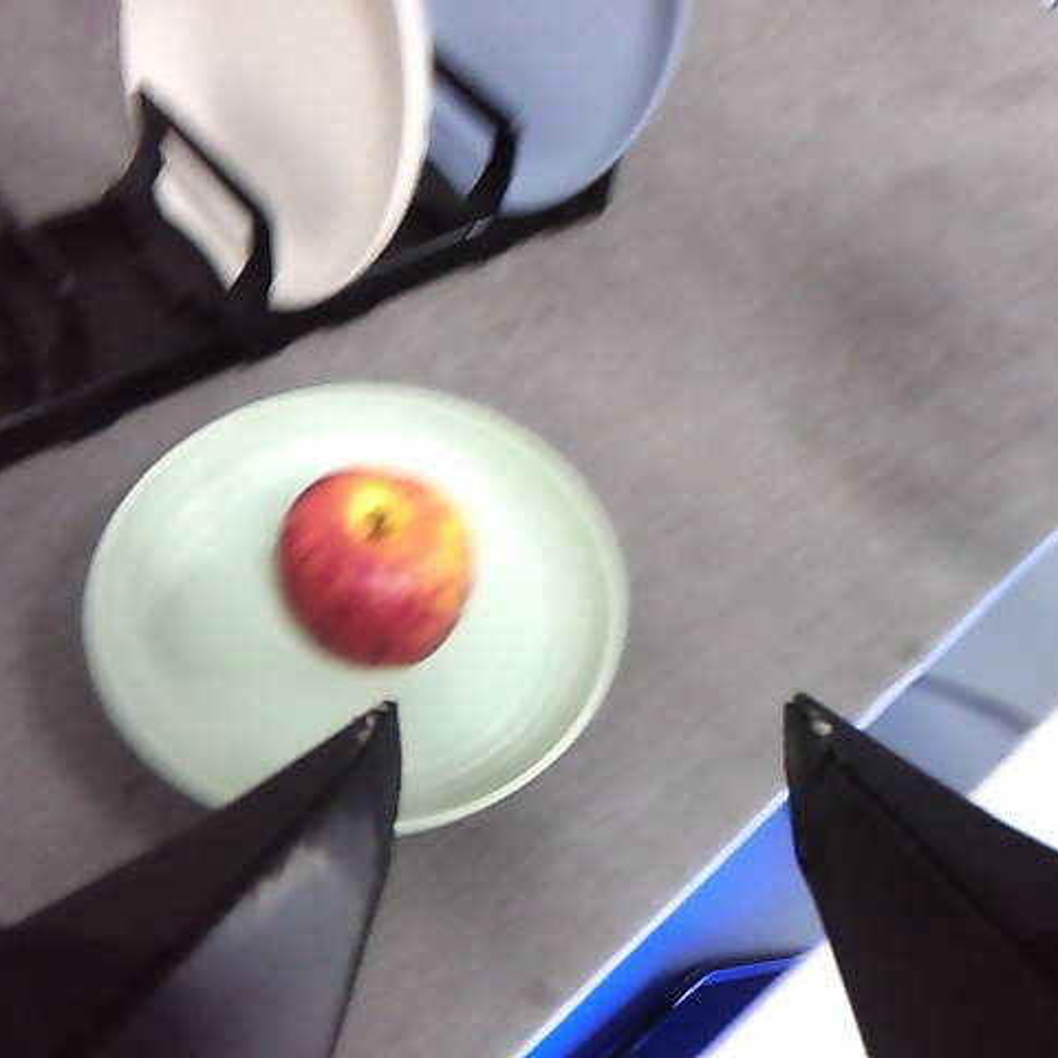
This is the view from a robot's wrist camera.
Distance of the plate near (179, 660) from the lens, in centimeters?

The depth is 38.1 centimeters.

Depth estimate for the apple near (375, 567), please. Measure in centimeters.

Looks like 34.9 centimeters.

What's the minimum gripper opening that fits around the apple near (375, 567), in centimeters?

Around 7.1 centimeters, I'd say.

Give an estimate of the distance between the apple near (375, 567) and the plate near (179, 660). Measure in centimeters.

I'd say 9.4 centimeters.

